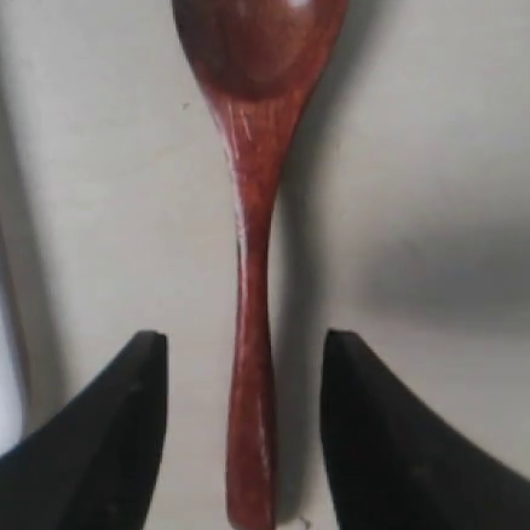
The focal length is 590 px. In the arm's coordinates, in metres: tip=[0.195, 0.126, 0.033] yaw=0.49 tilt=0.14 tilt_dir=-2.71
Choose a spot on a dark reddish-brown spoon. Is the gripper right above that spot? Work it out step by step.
Dark reddish-brown spoon: at (254, 191)
Where the gripper would land: (263, 303)
Error right in the picture ≈ -0.003 m
Error up in the picture ≈ 0.028 m
Picture right, in the arm's axes = (cos(yaw), sin(yaw)) = (cos(0.49), sin(0.49)) = (0.882, 0.471)
Picture up, in the arm's axes = (-sin(yaw), cos(yaw)) = (-0.471, 0.882)
Move = error right × picture right + error up × picture up = -0.003 × (0.882, 0.471) + 0.028 × (-0.471, 0.882) = (-0.016, 0.023) m
Goal = tip + move = (0.195, 0.126) + (-0.016, 0.023) = (0.179, 0.149) m
Distance to move = √((-0.016)² + 0.023²) = 0.028 m
Lined up (within 0.02 m)? 0.028 ≥ 0.02, so no
